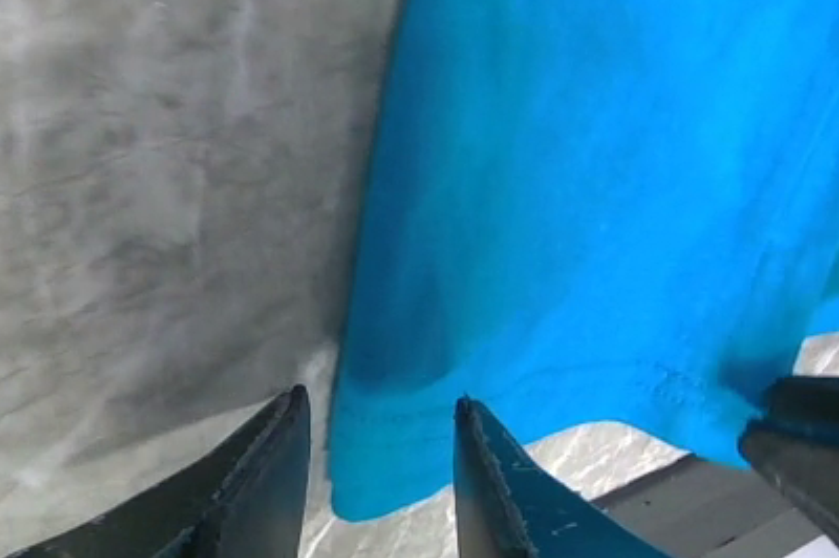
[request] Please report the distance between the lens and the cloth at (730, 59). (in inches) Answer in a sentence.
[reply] The estimated depth of the cloth at (730, 59) from the camera is 6.3 inches.
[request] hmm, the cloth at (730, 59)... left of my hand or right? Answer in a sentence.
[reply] With the gripper as reference, the cloth at (730, 59) sits to the right.
